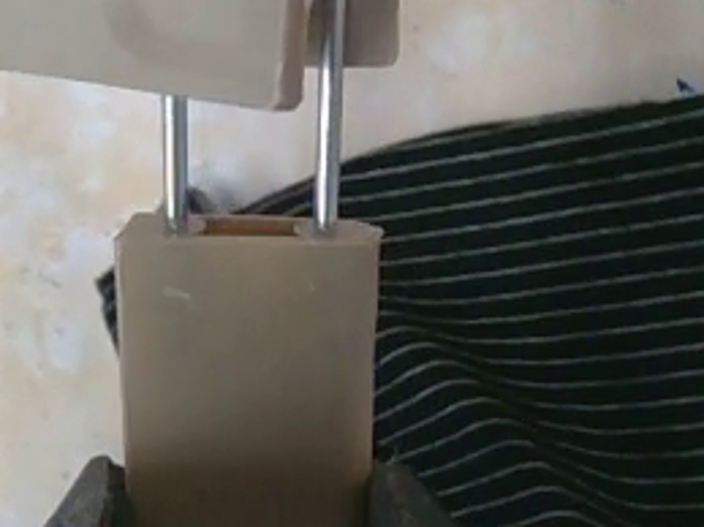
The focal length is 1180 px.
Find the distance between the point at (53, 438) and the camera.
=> 12.2 in
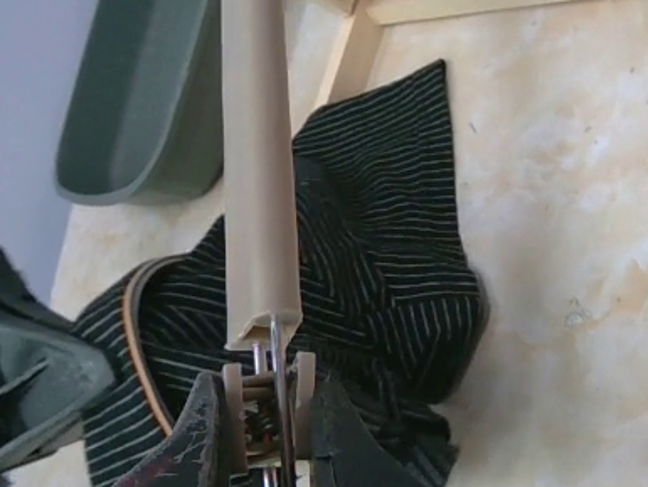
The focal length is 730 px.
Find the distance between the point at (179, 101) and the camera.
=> 20.2 in
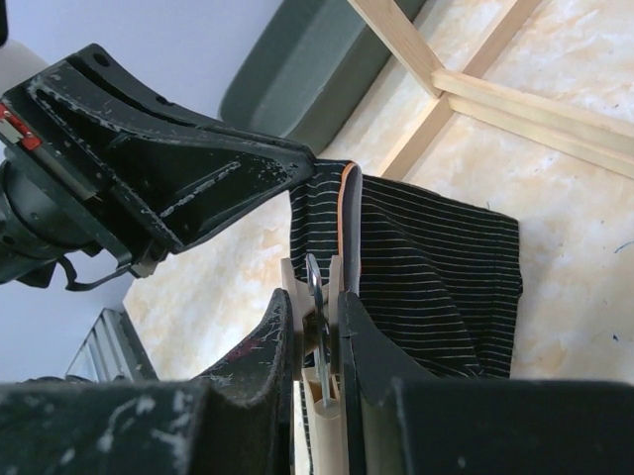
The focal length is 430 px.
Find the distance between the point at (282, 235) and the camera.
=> 20.3 in
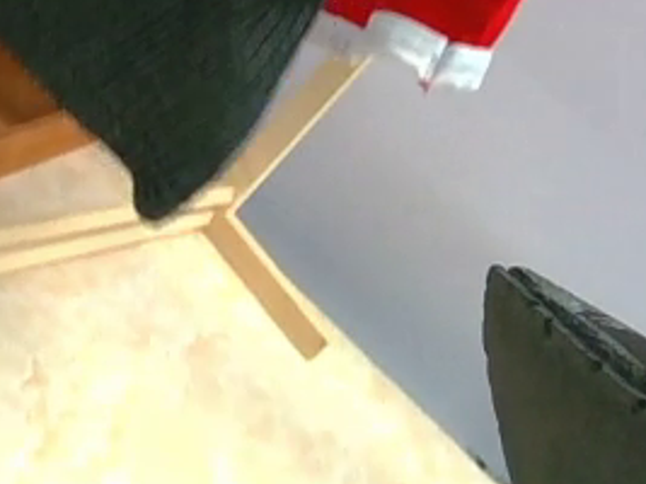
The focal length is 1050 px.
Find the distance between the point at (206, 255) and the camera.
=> 31.1 in
